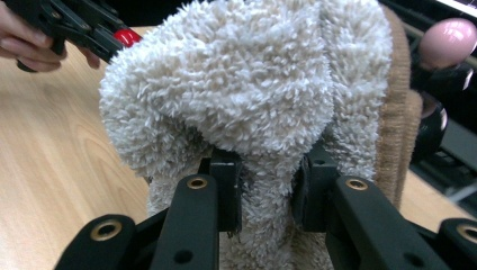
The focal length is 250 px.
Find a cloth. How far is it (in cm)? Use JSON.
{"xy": [248, 95], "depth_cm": 7.7}
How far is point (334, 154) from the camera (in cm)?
9.5
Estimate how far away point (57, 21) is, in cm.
21.8
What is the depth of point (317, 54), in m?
0.078
